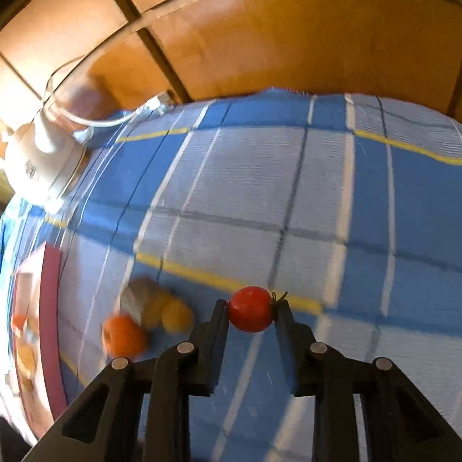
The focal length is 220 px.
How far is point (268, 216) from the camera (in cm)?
16.3
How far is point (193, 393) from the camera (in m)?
0.07
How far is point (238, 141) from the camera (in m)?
0.20
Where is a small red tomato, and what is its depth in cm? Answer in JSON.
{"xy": [248, 304], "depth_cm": 10.8}
